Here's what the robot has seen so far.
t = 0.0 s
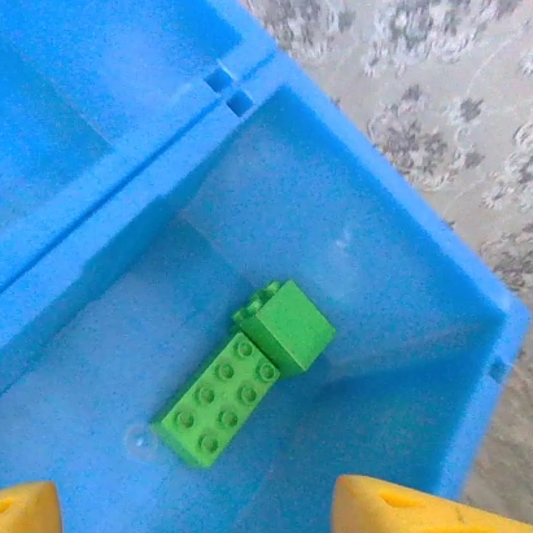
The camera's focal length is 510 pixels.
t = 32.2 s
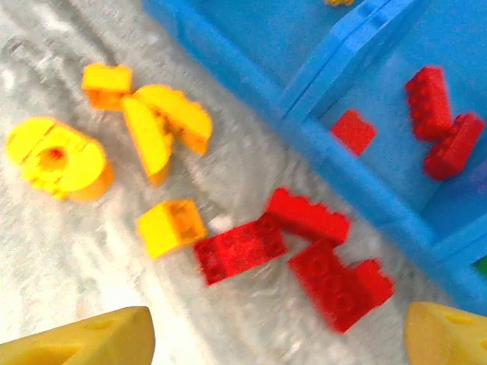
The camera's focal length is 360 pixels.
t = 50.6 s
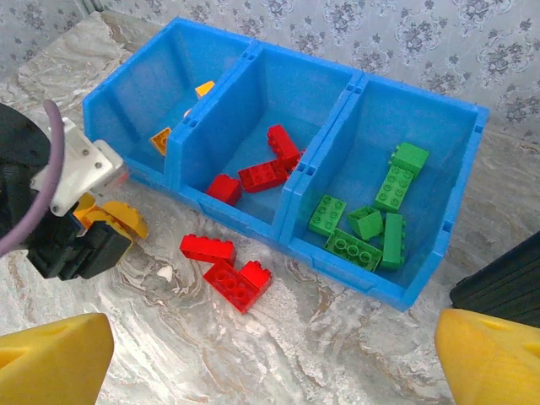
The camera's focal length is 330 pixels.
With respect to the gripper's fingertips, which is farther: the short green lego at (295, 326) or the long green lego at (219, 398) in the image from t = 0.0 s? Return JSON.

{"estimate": "short green lego"}

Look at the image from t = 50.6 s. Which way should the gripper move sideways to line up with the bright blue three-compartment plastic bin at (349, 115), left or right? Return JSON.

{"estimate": "right"}

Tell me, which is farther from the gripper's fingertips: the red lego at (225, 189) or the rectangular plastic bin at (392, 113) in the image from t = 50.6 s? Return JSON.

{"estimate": "rectangular plastic bin"}

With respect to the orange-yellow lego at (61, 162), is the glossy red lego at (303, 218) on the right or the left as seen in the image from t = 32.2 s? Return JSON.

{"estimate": "right"}

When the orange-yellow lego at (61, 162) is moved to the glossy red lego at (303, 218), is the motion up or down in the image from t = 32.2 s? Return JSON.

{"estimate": "down"}

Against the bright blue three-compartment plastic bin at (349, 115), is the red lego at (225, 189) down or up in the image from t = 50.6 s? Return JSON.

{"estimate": "down"}

